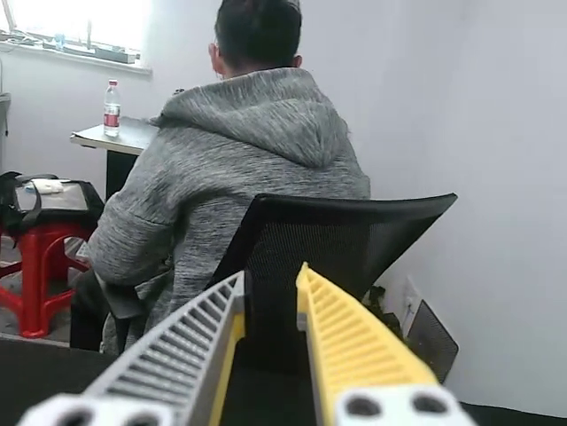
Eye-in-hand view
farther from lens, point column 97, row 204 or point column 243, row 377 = point column 97, row 204
